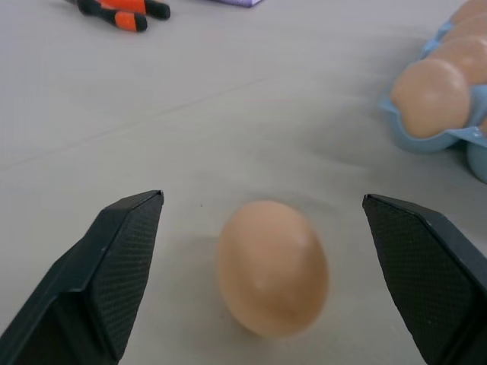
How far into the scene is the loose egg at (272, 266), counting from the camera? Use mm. about 93 millimeters
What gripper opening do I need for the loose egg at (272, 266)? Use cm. about 3.7 centimeters
